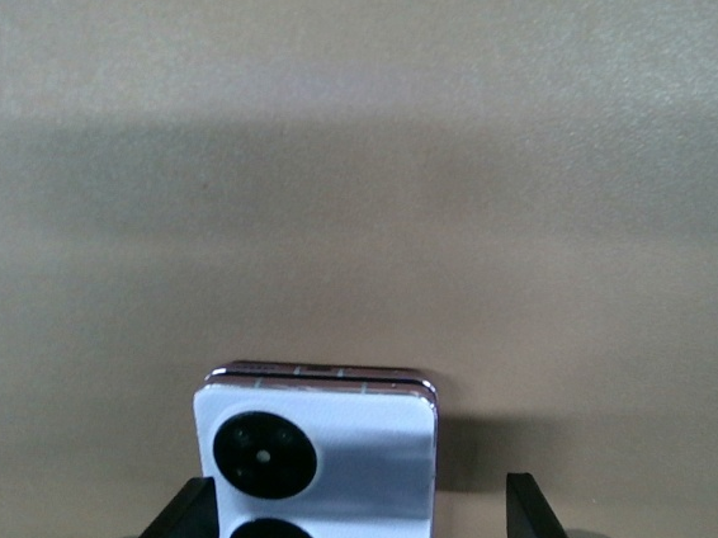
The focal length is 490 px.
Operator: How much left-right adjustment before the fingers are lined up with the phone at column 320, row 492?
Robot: That's 1.2cm to the left.
